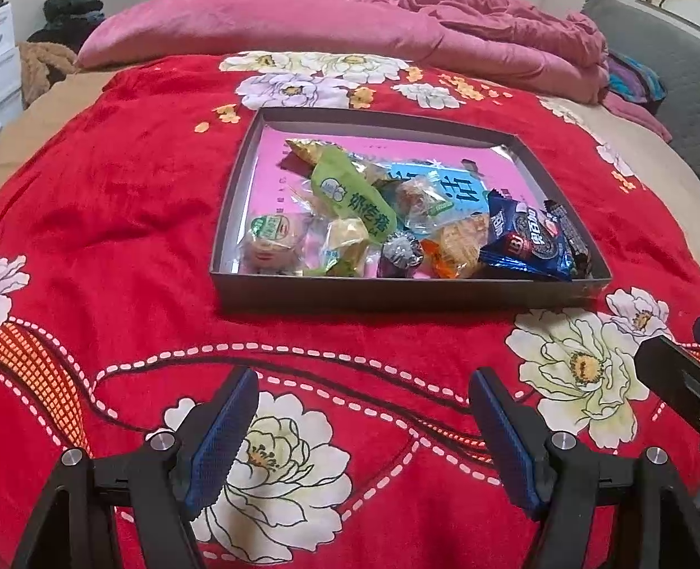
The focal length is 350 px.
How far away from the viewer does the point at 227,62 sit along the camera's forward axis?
0.45 m

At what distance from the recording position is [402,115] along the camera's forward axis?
0.34 metres

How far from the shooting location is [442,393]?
0.616 feet

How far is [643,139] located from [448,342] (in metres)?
1.15

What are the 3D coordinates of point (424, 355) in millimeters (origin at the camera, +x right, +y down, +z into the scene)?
(44, 43, 202)

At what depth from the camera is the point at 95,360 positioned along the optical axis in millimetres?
157

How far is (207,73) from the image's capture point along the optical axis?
41.0 centimetres

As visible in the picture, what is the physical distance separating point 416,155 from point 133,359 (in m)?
0.31

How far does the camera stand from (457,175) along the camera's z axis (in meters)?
0.33

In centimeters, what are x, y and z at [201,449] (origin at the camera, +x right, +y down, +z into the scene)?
(-3.7, 4.0, 7.3)

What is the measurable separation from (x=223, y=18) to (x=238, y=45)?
3.11 inches

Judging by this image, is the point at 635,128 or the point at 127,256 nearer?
the point at 127,256

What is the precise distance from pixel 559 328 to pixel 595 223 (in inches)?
6.77

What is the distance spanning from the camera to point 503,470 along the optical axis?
0.08m

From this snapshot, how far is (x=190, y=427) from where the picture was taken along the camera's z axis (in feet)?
0.26

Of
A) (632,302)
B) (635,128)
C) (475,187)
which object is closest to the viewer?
(632,302)

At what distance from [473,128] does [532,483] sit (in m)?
0.38

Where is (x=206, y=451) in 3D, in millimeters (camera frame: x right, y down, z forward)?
(-36, 41, 73)

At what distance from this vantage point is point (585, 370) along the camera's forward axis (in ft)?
0.66

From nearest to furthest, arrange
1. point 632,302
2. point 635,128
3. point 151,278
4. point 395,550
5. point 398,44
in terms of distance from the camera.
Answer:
point 395,550 → point 151,278 → point 632,302 → point 398,44 → point 635,128

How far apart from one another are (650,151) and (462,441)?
3.528 ft

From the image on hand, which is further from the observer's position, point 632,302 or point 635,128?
point 635,128
